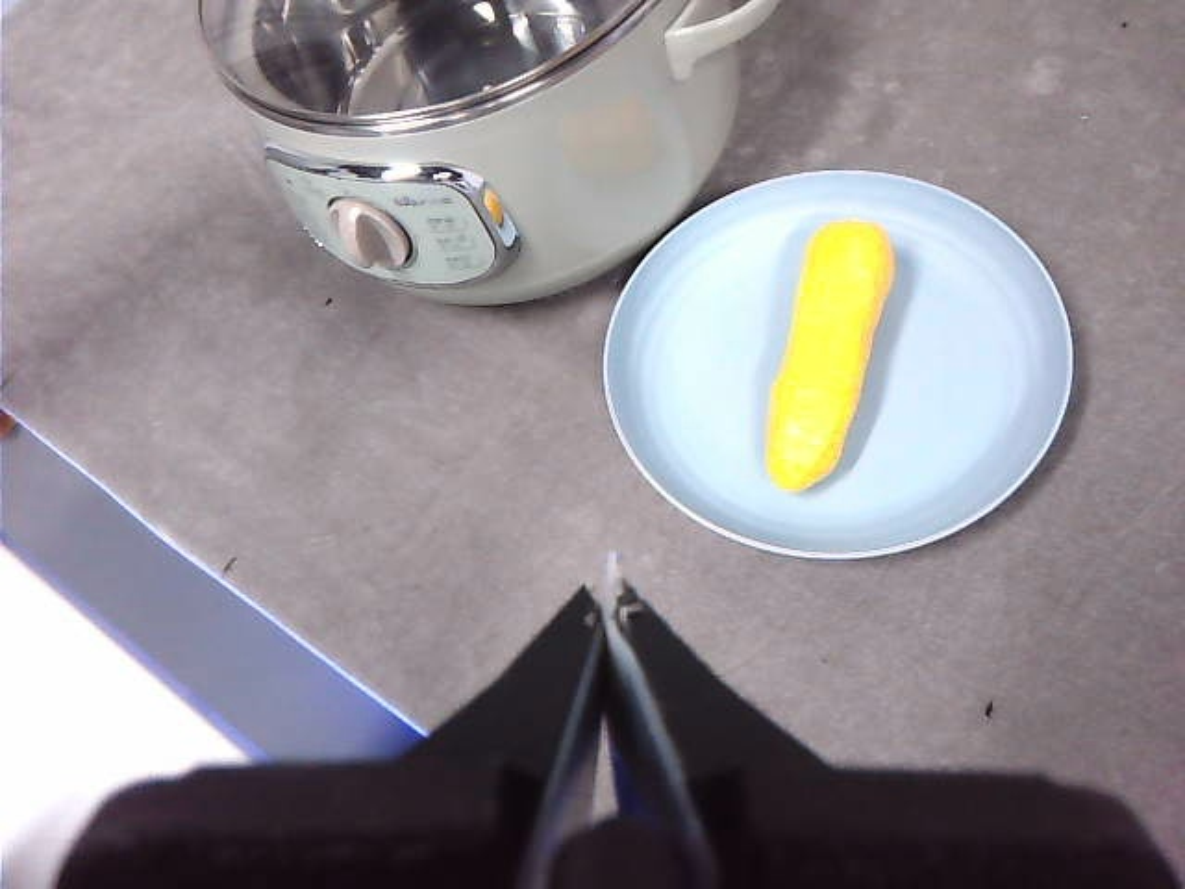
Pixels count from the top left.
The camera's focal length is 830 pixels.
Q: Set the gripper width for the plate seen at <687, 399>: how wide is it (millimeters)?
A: 200 mm
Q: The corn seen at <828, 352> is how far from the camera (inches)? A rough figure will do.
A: 14 in
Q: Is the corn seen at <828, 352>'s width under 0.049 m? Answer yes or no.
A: yes
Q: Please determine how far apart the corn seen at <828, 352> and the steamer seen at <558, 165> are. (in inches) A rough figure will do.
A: 5 in
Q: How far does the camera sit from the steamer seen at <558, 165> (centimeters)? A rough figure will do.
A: 35 cm
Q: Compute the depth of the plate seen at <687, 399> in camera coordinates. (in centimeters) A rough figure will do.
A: 39 cm
